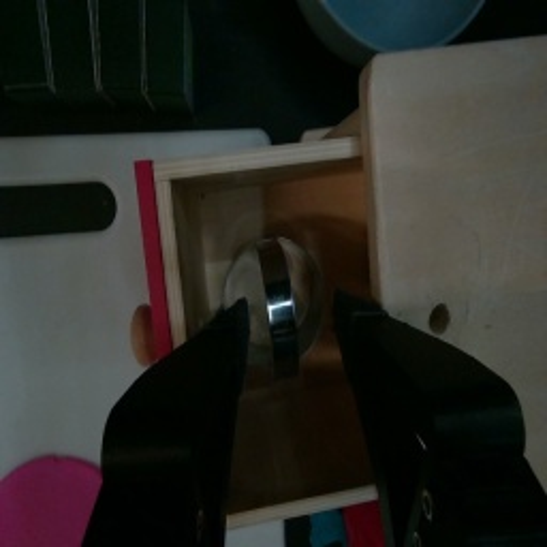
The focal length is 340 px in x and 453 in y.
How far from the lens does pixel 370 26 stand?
0.216 m

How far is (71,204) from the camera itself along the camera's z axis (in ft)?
0.658

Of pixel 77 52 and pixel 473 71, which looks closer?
pixel 473 71

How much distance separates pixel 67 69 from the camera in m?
0.162

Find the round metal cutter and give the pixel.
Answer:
(278, 293)

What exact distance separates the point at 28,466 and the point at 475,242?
26.2 cm

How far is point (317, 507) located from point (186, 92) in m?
0.162

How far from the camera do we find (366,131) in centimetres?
12.4

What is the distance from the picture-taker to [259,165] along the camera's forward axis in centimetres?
13.1

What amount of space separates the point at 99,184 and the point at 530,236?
221 millimetres

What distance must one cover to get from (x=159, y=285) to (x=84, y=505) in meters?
0.162

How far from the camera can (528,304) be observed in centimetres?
13.2

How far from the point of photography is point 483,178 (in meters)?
0.127

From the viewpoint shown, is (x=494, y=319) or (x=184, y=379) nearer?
(x=184, y=379)

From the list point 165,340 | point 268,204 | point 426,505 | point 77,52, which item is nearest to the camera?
point 426,505

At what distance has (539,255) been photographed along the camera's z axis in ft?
0.433

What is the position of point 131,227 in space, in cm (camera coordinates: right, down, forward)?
(-8.7, -2.2, 20.7)

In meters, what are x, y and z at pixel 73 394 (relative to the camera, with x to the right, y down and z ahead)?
(-0.124, 0.057, 0.208)
